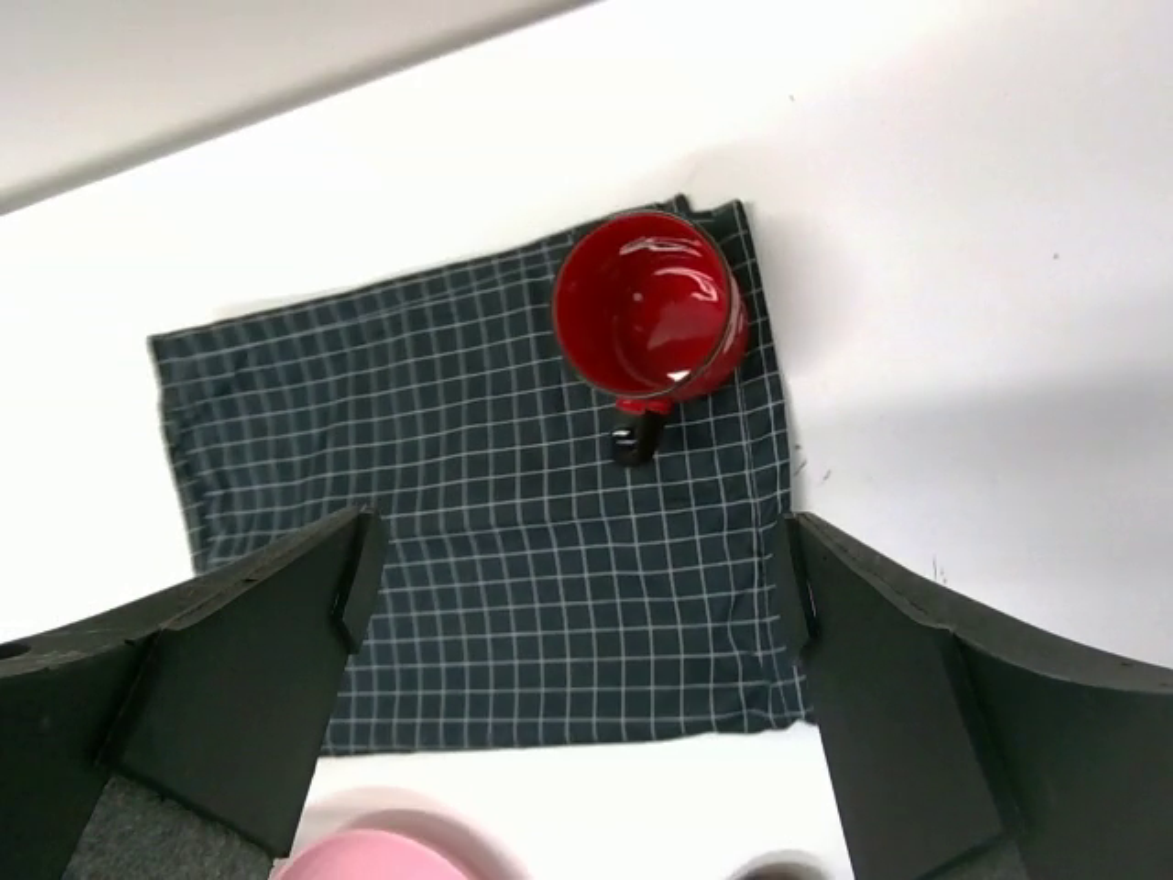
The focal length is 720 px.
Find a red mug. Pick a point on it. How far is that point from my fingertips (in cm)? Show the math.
Where the fingertips would meet: at (574, 527), depth ≈ 14.9 cm
Red mug: at (649, 310), depth ≈ 40.6 cm
Ahead = object depth - fingertip depth = 40.6 - 14.9 = 25.7 cm
Right of the fingertips ≈ 3.2 cm
Down from the fingertips ≈ -8.9 cm
Total distance = √(ahead² + right² + down²) = √(25.7² + 3.2² + (-8.9)²) = 27.4 cm
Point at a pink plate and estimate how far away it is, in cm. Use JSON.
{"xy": [363, 853], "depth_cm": 46.4}
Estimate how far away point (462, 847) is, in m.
0.449
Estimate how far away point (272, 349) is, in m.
0.482
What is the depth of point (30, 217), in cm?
57.5
